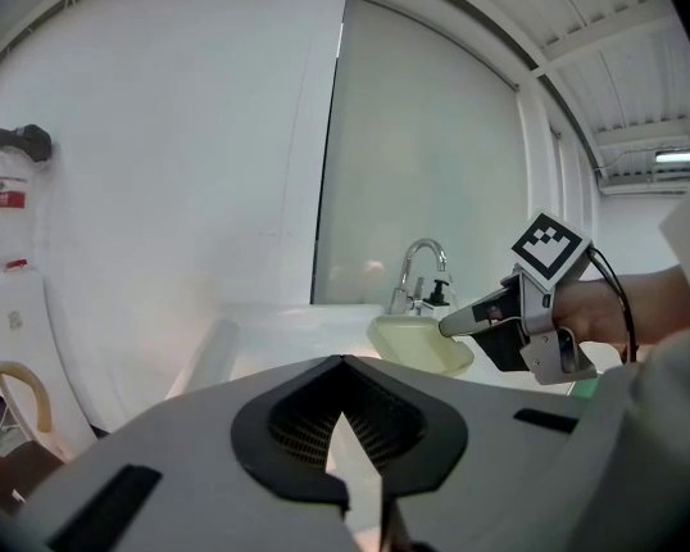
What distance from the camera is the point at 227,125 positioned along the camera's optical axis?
38.2 cm

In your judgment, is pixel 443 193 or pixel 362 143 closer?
pixel 362 143

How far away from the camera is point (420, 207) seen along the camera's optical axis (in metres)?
0.761

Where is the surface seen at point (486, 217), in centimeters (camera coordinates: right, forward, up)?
(78.3, 90.0, 30.5)

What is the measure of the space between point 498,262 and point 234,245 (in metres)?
1.310

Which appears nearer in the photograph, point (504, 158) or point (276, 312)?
point (276, 312)

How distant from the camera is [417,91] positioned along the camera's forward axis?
670 millimetres

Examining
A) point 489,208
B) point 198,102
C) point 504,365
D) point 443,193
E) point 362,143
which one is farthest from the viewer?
point 489,208

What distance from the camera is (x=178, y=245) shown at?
0.409 metres

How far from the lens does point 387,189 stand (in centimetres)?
70.6

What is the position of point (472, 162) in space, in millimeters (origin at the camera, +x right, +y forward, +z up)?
(687, 820, 588)

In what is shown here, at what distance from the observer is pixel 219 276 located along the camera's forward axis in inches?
17.96

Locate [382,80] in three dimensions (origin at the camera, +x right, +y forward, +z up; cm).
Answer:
(18.1, 61.6, 87.7)

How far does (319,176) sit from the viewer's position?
480 millimetres

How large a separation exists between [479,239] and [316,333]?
3.098 feet

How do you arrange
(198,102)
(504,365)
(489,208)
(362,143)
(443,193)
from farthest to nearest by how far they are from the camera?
1. (489,208)
2. (443,193)
3. (362,143)
4. (198,102)
5. (504,365)

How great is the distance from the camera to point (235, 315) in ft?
1.511

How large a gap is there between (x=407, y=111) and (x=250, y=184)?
2.523 feet

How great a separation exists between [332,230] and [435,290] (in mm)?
405

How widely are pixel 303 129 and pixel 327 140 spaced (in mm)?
200

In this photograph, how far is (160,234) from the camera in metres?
0.387

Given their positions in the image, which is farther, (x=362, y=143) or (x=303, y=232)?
(x=362, y=143)

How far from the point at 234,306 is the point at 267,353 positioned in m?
0.184
